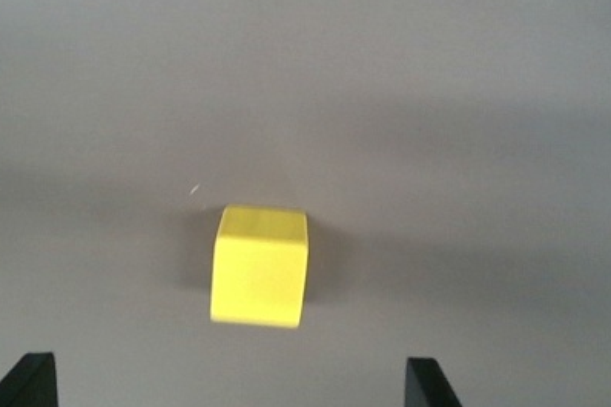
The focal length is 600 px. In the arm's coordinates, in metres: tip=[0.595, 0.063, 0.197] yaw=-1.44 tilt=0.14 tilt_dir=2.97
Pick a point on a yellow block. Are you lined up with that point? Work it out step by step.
Yellow block: at (263, 244)
Going straight down, the gripper lands at: (267, 176)
Error right in the image ≈ 0.000 m
Error up in the image ≈ -0.023 m
Image right, in the arm's axes = (cos(yaw), sin(yaw)) = (cos(-1.44), sin(-1.44)) = (0.130, -0.991)
Image up, in the arm's axes = (-sin(yaw), cos(yaw)) = (0.991, 0.130)
Move = error right × image right + error up × image up = 0.000 × (0.130, -0.991) + (-0.023) × (0.991, 0.130) = (-0.023, -0.003) m
Target = tip + move = (0.595, 0.063) + (-0.023, -0.003) = (0.572, 0.060) m
Distance to move = √((-0.023)² + (-0.003)²) = 0.023 m
Lined up (within 0.02 m)? 0.023 ≥ 0.02, so no
